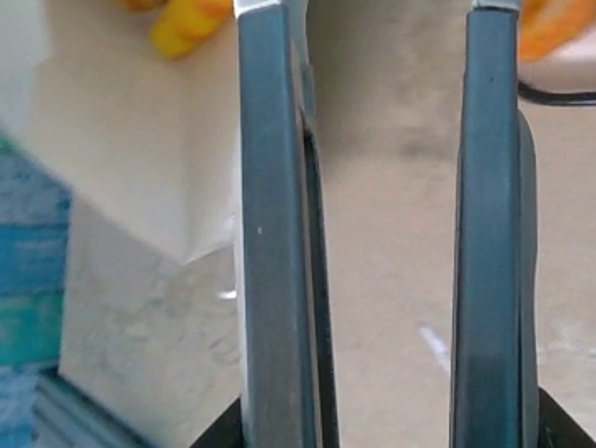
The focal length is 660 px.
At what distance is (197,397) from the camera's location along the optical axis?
535 mm

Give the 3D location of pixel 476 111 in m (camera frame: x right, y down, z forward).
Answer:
(0.023, -0.014, 0.081)

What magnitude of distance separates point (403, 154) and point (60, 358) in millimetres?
548

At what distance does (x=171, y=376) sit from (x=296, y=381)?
1.684ft

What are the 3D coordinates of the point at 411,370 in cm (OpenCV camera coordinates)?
(6.2, 7.9, 35.5)

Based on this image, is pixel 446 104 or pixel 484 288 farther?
pixel 446 104

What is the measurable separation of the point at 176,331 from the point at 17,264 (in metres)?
0.323

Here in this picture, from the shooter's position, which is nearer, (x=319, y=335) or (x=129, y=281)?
(x=319, y=335)

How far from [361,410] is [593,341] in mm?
156

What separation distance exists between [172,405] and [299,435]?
516 mm

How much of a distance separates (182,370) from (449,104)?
330mm

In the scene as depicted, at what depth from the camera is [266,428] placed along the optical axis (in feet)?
0.253

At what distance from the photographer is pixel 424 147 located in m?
0.351

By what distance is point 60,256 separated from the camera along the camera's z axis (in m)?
0.827

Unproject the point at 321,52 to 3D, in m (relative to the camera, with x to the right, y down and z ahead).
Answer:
(0.015, -0.111, 0.422)

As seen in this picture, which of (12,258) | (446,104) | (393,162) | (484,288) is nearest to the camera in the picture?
(484,288)

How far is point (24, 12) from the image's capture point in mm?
321

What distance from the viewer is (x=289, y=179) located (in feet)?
0.266

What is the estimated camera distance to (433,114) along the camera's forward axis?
1.136 feet

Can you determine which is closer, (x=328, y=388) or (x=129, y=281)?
(x=328, y=388)

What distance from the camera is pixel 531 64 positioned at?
28.6cm

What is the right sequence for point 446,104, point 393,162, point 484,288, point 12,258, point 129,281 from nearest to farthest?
point 484,288, point 446,104, point 393,162, point 129,281, point 12,258

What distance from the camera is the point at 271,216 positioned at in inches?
3.18
